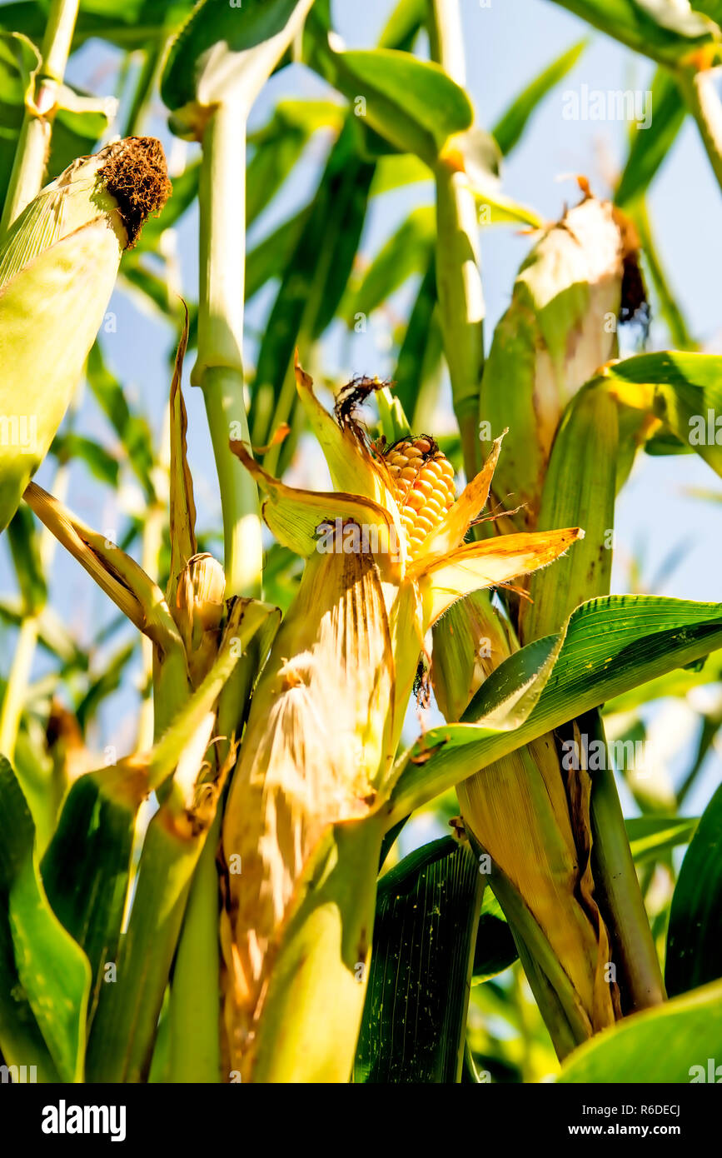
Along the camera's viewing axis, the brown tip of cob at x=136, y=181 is 0.50 metres out.
